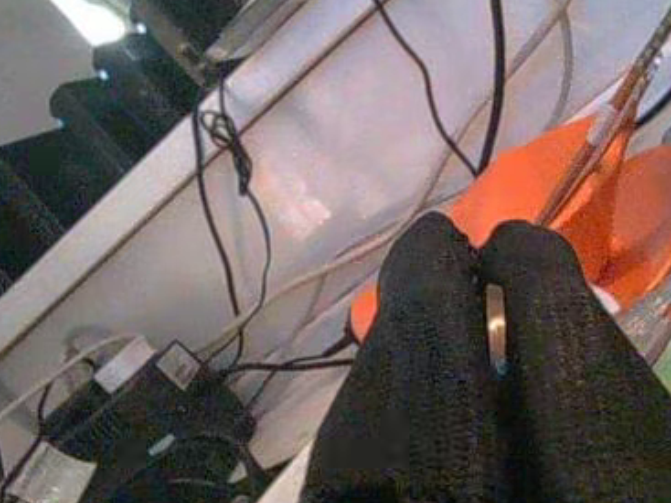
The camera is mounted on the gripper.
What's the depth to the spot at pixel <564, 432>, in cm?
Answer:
The camera is 6.2 centimetres from the spot at pixel <564, 432>.
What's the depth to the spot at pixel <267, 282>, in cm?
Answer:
The camera is 65.3 centimetres from the spot at pixel <267, 282>.
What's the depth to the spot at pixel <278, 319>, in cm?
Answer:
The camera is 65.3 centimetres from the spot at pixel <278, 319>.
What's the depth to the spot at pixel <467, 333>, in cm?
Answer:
The camera is 7.2 centimetres from the spot at pixel <467, 333>.
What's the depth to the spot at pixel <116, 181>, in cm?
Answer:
The camera is 69.7 centimetres from the spot at pixel <116, 181>.
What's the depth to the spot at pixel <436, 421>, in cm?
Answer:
The camera is 6.3 centimetres from the spot at pixel <436, 421>.
